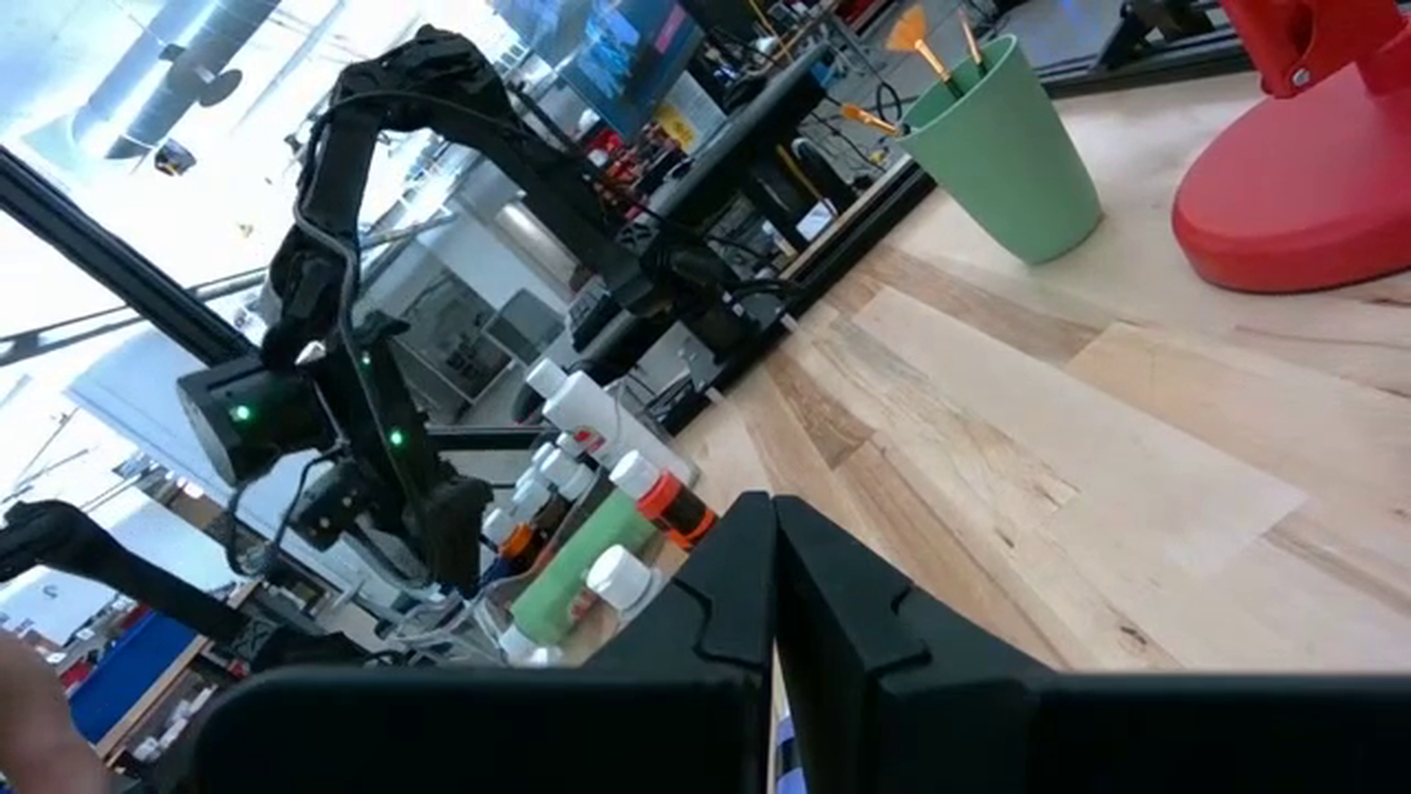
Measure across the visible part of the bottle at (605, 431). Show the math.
Real span ≈ 4.8 cm
Endpoints: (589, 453), (625, 408)
Span in the image = √((625 − 589)² + (453 − 408)²) = 58 px
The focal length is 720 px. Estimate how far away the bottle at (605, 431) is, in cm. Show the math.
Depth = focal length × real span ÷ span in the image = 720 × 4.8 ÷ 58 = 59.6 cm
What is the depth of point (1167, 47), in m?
0.52
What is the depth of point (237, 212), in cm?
425.7
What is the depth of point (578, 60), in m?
1.28
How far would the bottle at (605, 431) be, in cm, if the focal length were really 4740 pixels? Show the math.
Depth = focal length × real span ÷ span in the image = 4740 × 4.8 ÷ 58 = 392.3 cm
